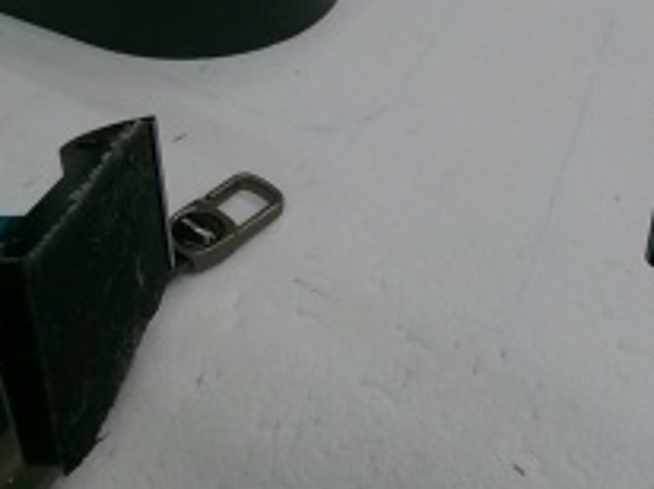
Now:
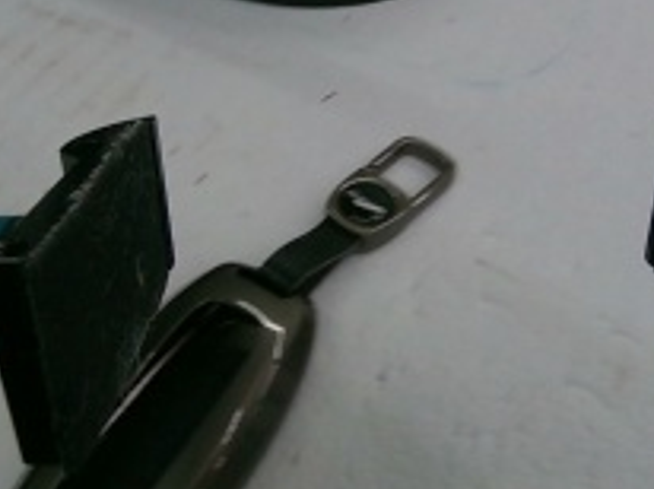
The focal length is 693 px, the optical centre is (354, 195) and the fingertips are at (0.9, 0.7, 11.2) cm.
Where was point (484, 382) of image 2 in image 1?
[290, 384]
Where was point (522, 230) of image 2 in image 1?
[338, 253]
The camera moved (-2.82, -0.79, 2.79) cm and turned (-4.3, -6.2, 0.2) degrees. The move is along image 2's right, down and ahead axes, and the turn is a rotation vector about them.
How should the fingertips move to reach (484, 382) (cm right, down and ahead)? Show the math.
Same point in image 1: (290, 384)
Lens distortion: small
Corrected for the turn = (290, 384) rotated by (4.3, 6.2, -0.2) degrees = (366, 329)
Shift in x = 366 − 484 = -118 px
Pixels from centre = 366 − 354 = 12 px
Depth = (focal length × move right − pixels from centre × move ahead) ÷ shift = (693 × (-2.82) − 12 × 2.79) ÷ (-118) = (-1954.26 − 33.48) ÷ (-118) = -1987.74 ÷ (-118) = 16.8 cm
Right of the camera = (x − centre x) × depth ÷ focal length = (484 − 354) × 16.8 ÷ 693 = 3.2 cm
Down from the camera = (y − centre y) × depth ÷ focal length = (382 − 195) × 16.8 ÷ 693 = 4.5 cm
Offset = (right, down, depth) − fingertips = (3.2, 4.5, 16.8) − (0.9, 0.7, 11.2) = (2.3, 3.8, 5.6) cm
If I closed now, would that point be between the fingertips? no
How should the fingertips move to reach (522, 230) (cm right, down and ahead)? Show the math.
Same point in image 1: (338, 253)
Lens distortion: small
Corrected for the turn = (338, 253) rotated by (4.3, 6.2, -0.2) degrees = (413, 201)
Shift in x = 413 − 522 = -109 px
Pixels from centre = 413 − 354 = 59 px
Depth = (focal length × move right − pixels from centre × move ahead) ÷ shift = (693 × (-2.82) − 59 × 2.79) ÷ (-109) = (-1954.26 − 164.61) ÷ (-109) = -2118.87 ÷ (-109) = 19.4 cm
Right of the camera = (x − centre x) × depth ÷ focal length = (522 − 354) × 19.4 ÷ 693 = 4.7 cm
Down from the camera = (y − centre y) × depth ÷ focal length = (230 − 195) × 19.4 ÷ 693 = 1.0 cm
Offset = (right, down, depth) − fingertips = (4.7, 1.0, 19.4) − (0.9, 0.7, 11.2) = (3.8, 0.3, 8.2) cm
If I closed now, would that point be between the fingertips? no
